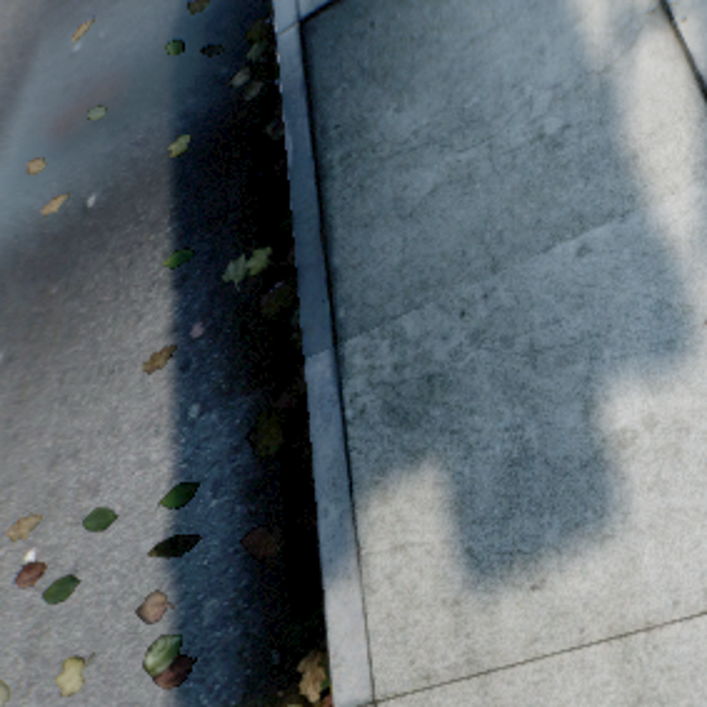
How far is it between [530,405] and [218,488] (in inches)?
51.7

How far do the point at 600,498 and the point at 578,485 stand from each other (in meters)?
0.07

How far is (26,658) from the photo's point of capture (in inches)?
122

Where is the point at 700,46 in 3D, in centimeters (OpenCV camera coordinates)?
(107, -93, 248)

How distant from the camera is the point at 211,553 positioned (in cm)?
285

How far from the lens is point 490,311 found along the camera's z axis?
243 cm

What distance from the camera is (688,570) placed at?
1.75m

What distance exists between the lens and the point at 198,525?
2.95 m

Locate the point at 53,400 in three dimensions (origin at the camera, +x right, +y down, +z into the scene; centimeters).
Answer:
(-134, 24, 380)

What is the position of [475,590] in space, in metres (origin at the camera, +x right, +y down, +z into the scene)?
(0.32, 0.63, 2.02)

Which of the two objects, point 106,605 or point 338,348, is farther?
point 106,605

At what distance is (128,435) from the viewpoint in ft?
11.2

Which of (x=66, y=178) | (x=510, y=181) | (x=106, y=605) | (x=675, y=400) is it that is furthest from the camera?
(x=66, y=178)

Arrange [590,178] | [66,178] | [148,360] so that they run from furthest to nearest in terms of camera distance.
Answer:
1. [66,178]
2. [148,360]
3. [590,178]

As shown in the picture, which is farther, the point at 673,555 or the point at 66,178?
the point at 66,178

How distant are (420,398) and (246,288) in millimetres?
1267

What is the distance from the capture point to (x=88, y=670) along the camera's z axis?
9.51 feet

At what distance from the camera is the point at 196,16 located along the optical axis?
4.77 m

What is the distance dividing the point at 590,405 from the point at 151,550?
5.75ft

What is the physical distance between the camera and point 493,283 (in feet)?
8.13

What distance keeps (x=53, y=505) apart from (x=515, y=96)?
244cm

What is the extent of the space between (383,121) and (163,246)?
1.30 metres

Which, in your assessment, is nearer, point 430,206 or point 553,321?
point 553,321
